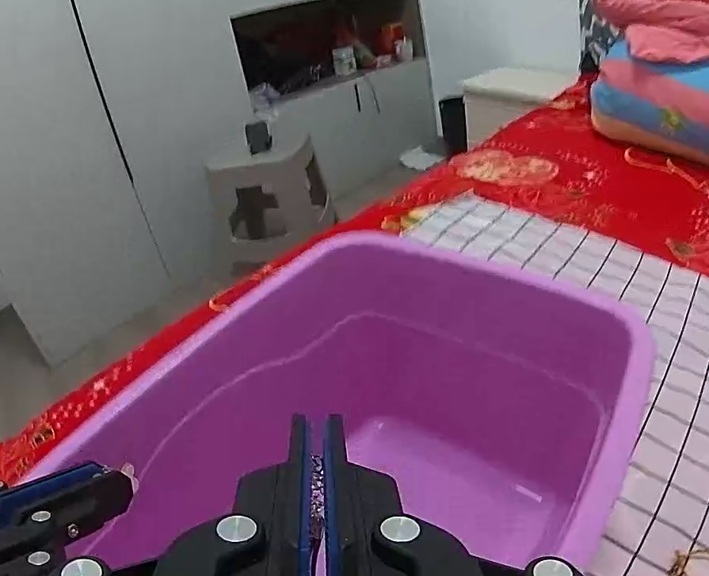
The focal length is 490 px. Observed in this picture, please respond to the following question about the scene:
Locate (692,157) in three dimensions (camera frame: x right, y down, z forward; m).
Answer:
(0.737, -0.293, 0.843)

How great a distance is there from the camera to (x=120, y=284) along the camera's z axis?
1.510 meters

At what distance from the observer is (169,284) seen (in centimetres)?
164.7

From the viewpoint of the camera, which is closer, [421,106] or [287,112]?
[287,112]

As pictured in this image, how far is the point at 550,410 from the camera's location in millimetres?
325

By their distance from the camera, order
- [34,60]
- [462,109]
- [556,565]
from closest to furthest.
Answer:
[556,565] → [34,60] → [462,109]

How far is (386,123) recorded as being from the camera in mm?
2148

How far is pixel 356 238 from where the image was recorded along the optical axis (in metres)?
0.378

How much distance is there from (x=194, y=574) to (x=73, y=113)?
1.506 metres

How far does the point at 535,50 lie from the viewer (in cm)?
181.2

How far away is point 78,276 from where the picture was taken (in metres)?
1.393

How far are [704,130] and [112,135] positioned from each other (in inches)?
61.60

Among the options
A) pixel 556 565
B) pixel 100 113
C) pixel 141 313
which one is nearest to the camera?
pixel 556 565

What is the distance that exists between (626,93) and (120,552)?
1118 mm

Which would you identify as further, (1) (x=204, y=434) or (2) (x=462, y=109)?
(2) (x=462, y=109)

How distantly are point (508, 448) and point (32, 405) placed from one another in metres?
1.469

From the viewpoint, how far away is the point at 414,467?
406 millimetres

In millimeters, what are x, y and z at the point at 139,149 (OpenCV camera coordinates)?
(-675, -452, 1399)

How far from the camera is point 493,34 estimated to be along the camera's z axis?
6.246 ft

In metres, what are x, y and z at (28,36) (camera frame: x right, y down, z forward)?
(-0.892, -0.738, 1.012)

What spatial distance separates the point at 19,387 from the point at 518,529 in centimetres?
161.5

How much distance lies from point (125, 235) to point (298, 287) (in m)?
1.333

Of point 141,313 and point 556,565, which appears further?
point 141,313
